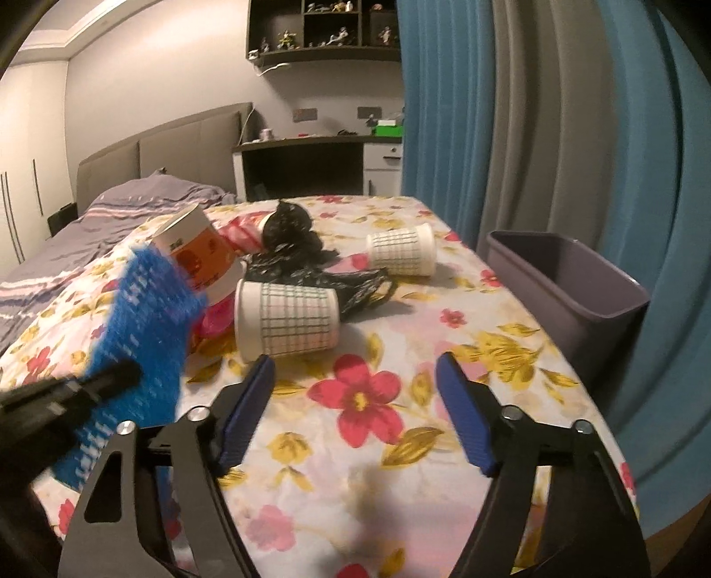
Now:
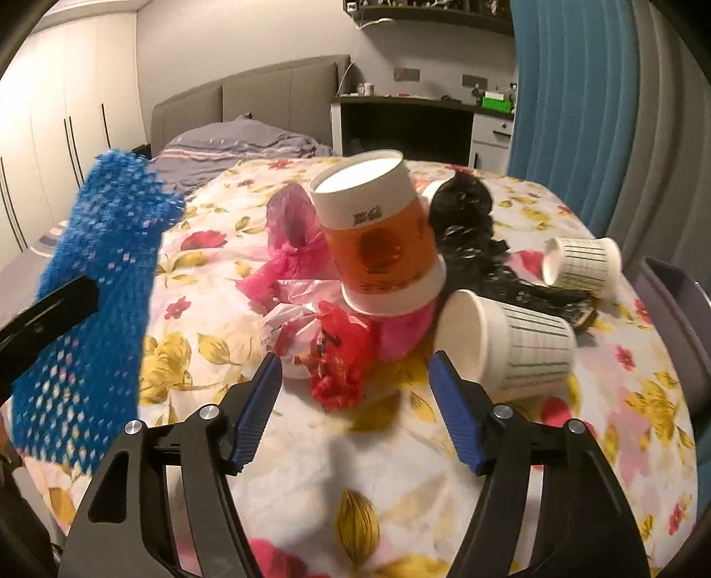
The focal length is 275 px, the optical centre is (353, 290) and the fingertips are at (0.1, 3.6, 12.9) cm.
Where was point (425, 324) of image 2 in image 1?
[232, 310]
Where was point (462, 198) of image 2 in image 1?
[284, 222]
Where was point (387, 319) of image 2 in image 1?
[205, 309]
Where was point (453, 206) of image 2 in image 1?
[278, 230]
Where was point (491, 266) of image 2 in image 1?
[297, 267]
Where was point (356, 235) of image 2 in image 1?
[173, 258]
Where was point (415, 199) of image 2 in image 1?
[207, 229]
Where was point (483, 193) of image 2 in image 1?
[302, 215]
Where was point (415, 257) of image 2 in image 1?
[210, 265]
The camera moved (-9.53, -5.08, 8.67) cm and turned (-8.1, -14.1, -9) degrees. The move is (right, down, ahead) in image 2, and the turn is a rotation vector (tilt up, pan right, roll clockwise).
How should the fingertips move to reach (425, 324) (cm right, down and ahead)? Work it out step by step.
In image 1: (232, 310)
Lens distortion: too large to triangulate
Depth ≈ 16.7 cm
Right of the camera = (x − centre x) × depth ÷ focal length = (425 − 353) × 16.7 ÷ 275 = 4.4 cm
Down from the camera = (y − centre y) × depth ÷ focal length = (324 − 290) × 16.7 ÷ 275 = 2.1 cm
Offset = (right, down, depth) − fingertips = (4.4, 2.1, 16.7) − (0.1, 3.6, 12.9) = (4.3, -1.5, 3.8) cm
Between the fingers? no
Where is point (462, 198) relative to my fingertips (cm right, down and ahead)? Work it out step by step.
In image 1: (284, 222)
Lens distortion: too large to triangulate
Depth ≈ 24.5 cm
Right of the camera ≈ 10.8 cm
Down from the camera ≈ -9.1 cm
Offset = (right, down, depth) − fingertips = (10.8, -9.1, 24.5) − (0.1, 3.6, 12.9) = (10.7, -12.7, 11.6) cm
Between the fingers? no
